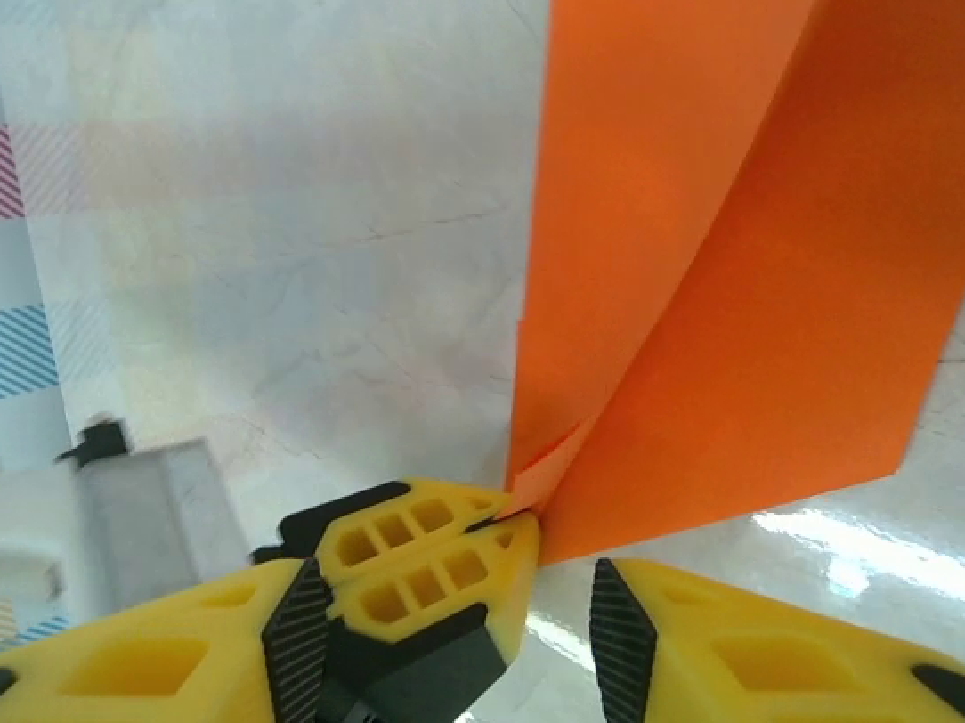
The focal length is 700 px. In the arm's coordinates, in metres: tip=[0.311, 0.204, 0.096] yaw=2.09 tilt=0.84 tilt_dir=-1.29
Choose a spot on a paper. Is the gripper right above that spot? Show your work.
Paper: at (739, 257)
Going straight down, the gripper lands at: (757, 411)
Offset right in the picture ≈ -0.008 m
Offset up in the picture ≈ 0.033 m
Picture right, in the arm's axes = (cos(yaw), sin(yaw)) = (cos(2.09), sin(2.09)) = (-0.496, 0.868)
Picture up, in the arm's axes = (-sin(yaw), cos(yaw)) = (-0.868, -0.496)
Move = offset right · picture right + offset up · picture up = -0.008 · (-0.496, 0.868) + 0.033 · (-0.868, -0.496) = (-0.025, -0.023) m
Target = tip + move = (0.311, 0.204) + (-0.025, -0.023) = (0.286, 0.181) m
Length of the move = √((-0.025)² + (-0.023)²) = 0.034 m
Lined up (within 0.02 m)? 0.034 ≥ 0.02, so no
